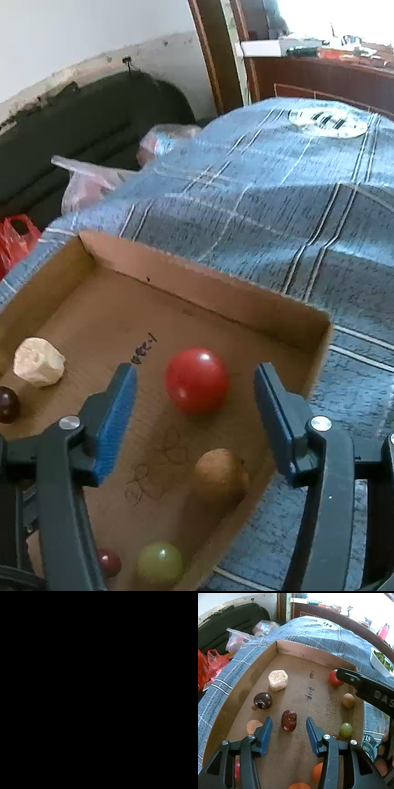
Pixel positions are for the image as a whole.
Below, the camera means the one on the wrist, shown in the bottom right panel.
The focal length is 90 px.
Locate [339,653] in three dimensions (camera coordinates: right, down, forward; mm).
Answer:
(130, -112, 241)

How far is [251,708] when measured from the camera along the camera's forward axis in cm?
13.7

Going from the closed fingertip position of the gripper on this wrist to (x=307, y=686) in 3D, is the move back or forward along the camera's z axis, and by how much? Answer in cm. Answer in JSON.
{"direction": "forward", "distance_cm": 4.3}

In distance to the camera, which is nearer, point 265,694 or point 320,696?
point 265,694

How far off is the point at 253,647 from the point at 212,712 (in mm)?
191

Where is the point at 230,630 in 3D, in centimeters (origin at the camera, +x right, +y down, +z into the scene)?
(-45.2, -44.7, 43.2)

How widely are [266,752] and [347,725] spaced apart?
13.0cm

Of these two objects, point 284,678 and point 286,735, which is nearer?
point 286,735

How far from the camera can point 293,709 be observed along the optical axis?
14.5 centimetres

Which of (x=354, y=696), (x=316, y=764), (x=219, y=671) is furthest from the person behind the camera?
(x=219, y=671)

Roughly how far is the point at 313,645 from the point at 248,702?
0.727ft

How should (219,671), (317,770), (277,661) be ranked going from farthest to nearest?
(219,671)
(277,661)
(317,770)

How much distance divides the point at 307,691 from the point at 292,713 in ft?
0.183

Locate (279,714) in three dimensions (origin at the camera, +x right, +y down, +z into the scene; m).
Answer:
(-0.025, 0.036, 0.138)

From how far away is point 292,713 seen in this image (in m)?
0.125

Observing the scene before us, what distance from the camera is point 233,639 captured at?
53.3 cm

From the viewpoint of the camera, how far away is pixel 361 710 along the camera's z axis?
5.01 inches

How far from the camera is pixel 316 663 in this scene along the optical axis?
8.18 inches

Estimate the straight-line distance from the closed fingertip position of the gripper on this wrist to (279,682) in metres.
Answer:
0.058

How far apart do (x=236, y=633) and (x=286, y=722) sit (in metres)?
0.710

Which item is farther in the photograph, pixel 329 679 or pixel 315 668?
pixel 315 668

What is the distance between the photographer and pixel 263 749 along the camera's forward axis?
0.065 metres

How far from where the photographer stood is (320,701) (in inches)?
6.25

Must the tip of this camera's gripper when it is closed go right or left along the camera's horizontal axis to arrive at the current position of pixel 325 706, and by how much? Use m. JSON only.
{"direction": "right", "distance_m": 0.061}

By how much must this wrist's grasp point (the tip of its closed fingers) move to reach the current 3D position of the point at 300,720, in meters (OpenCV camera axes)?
(0.016, 0.005, 0.008)

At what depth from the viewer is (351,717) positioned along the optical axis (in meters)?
0.144

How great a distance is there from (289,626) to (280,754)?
409 millimetres
